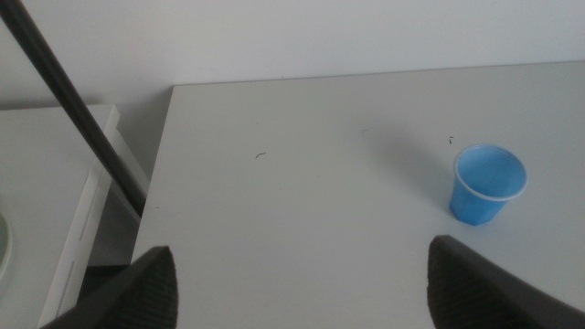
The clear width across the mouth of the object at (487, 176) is 2.3 in.
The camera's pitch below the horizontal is 52 degrees.
